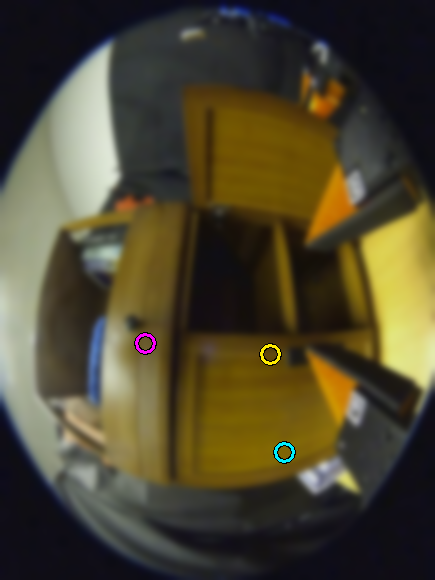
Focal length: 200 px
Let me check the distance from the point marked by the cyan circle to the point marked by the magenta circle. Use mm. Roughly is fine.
333 mm
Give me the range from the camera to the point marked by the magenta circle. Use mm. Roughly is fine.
278 mm
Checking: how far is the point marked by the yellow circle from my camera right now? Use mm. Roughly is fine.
301 mm
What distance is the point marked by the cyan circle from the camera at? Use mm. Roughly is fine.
231 mm
